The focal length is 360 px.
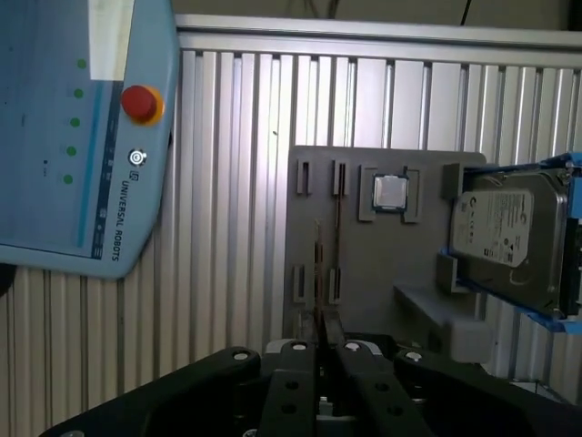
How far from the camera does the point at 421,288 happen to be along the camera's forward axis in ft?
1.25

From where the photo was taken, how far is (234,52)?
370 mm

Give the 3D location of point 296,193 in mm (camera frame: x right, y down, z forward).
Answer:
(4, -30, 374)

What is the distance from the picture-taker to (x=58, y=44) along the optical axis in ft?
1.10

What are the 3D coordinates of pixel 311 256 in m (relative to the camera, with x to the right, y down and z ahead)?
(0.021, 0.035, 0.376)

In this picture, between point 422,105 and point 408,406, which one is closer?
point 408,406

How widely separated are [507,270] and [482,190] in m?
0.08

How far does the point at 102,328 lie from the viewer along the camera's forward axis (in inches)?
15.44

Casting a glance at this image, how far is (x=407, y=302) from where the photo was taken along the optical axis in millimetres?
345

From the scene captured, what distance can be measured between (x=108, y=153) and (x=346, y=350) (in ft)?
1.05

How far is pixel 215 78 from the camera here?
1.216 feet

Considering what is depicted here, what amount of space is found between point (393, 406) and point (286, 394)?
0.98 inches

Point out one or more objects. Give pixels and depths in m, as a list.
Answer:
- blue pendant [92, 136]: 0.344 m

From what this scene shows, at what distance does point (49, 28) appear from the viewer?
336 millimetres

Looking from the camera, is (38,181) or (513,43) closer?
(38,181)

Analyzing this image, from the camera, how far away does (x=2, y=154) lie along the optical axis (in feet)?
1.13

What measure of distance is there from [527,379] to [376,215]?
0.843 ft
